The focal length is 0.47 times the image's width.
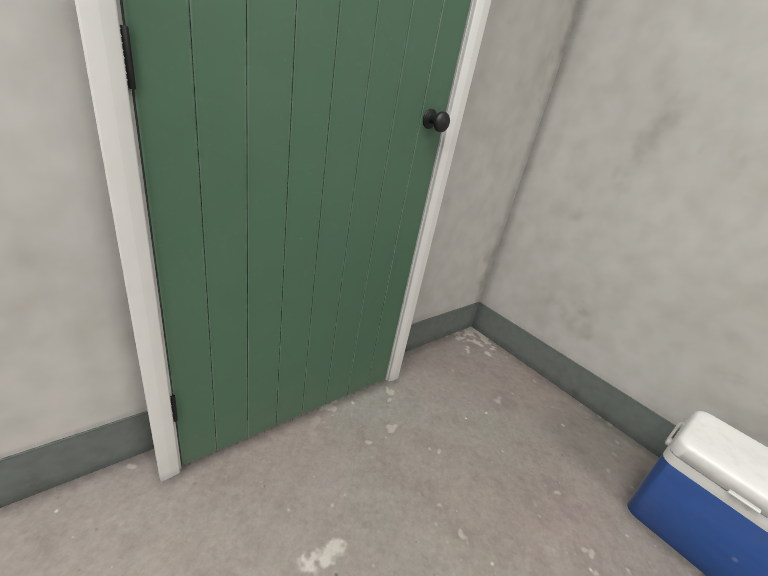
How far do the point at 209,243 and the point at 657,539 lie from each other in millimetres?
1559

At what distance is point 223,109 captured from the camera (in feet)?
2.423

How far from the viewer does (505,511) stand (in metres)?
1.165

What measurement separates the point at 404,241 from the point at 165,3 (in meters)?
0.825

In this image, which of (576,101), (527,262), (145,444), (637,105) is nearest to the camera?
(145,444)

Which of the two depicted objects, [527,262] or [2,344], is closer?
[2,344]

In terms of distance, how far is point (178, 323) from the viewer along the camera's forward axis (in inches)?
35.08

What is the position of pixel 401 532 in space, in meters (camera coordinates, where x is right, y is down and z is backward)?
(0.049, 0.687, -1.057)

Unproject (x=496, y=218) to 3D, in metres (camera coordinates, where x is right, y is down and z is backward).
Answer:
(0.520, -0.321, -1.738)

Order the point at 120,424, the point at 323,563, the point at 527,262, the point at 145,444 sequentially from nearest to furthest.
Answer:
the point at 323,563 < the point at 120,424 < the point at 145,444 < the point at 527,262

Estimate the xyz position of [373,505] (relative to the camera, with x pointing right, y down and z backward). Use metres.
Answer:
(-0.031, 0.643, -1.111)

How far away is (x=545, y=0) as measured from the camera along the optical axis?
1286mm

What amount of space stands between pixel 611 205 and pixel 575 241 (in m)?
0.192

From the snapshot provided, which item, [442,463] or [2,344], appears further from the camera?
[442,463]

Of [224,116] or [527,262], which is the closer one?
[224,116]

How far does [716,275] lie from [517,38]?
3.402 ft

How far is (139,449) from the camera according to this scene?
1116mm

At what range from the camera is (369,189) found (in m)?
1.056

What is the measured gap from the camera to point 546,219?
65.02 inches

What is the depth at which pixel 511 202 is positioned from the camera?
1753 millimetres

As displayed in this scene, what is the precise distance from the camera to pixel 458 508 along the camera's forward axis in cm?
114.8

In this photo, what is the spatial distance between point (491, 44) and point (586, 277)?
959 mm

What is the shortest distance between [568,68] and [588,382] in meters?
1.291
